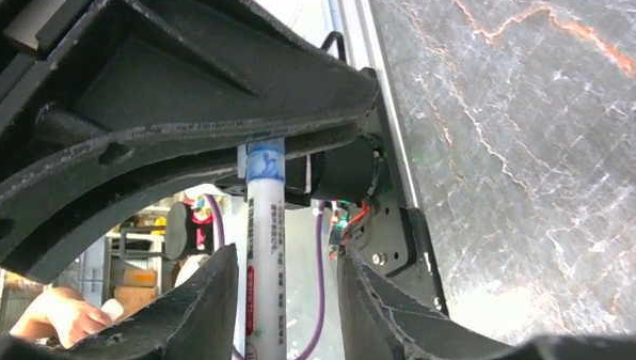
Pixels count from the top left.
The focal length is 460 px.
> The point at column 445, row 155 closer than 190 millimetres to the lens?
Nope.
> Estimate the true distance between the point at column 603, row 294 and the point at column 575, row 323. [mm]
Approximately 22 millimetres.
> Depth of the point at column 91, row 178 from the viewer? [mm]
Approximately 118 millimetres.
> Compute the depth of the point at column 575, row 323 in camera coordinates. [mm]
Approximately 247 millimetres.
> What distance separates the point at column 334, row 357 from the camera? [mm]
Approximately 454 millimetres.
